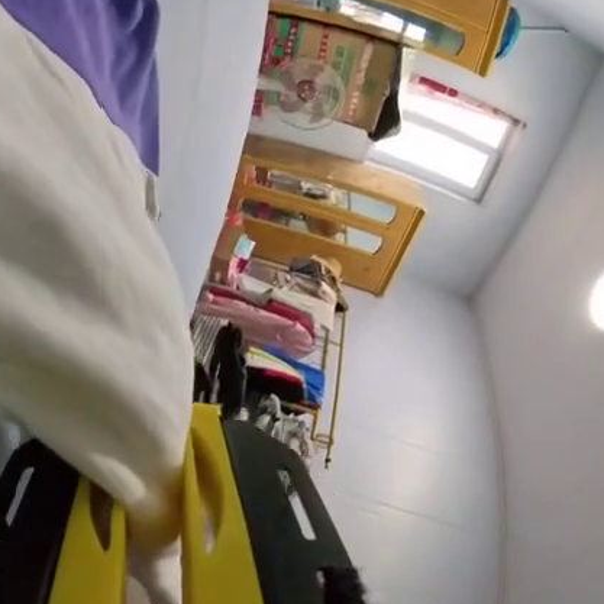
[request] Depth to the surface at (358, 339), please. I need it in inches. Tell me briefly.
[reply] The z-distance from the camera to the surface at (358, 339) is 153.7 inches.
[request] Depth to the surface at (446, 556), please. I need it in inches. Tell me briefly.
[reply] The z-distance from the camera to the surface at (446, 556) is 110.8 inches.
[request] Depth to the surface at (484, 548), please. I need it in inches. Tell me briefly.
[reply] The z-distance from the camera to the surface at (484, 548) is 116.8 inches.
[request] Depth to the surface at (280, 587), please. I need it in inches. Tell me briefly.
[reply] The z-distance from the camera to the surface at (280, 587) is 2.5 inches.
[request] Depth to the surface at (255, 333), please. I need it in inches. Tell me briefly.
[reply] The z-distance from the camera to the surface at (255, 333) is 104.2 inches.
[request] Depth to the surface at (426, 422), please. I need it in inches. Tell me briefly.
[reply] The z-distance from the camera to the surface at (426, 422) is 140.8 inches.
